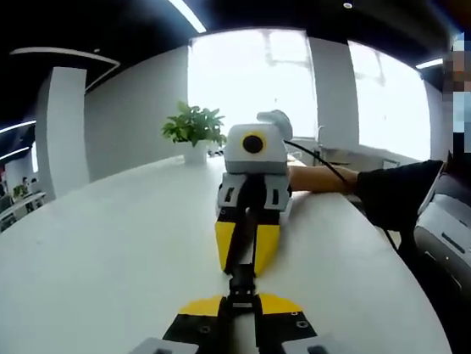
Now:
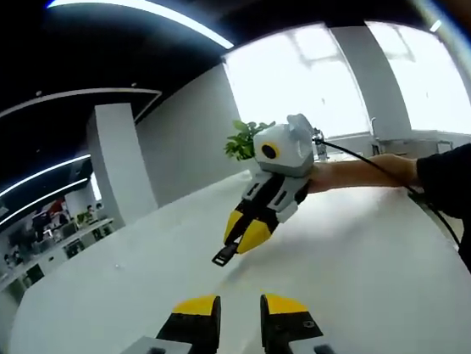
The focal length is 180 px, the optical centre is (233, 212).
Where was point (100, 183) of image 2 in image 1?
[39, 154]
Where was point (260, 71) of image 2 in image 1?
[222, 61]
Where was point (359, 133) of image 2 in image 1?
[305, 137]
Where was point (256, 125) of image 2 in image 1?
[199, 109]
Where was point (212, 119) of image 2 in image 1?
[160, 99]
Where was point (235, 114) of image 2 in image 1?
[183, 96]
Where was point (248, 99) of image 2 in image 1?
[201, 86]
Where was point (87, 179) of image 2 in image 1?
[28, 148]
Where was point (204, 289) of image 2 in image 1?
[107, 271]
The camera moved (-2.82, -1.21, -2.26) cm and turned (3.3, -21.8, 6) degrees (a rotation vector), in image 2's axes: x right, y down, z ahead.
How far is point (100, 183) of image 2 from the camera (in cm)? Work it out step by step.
Match in image 1: (39, 154)
Lens distortion: too large to triangulate
Depth by eye ≈ 243.7 cm
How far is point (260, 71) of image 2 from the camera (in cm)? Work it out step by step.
Match in image 1: (222, 61)
Lens distortion: too large to triangulate
Depth by eye ≈ 194.5 cm
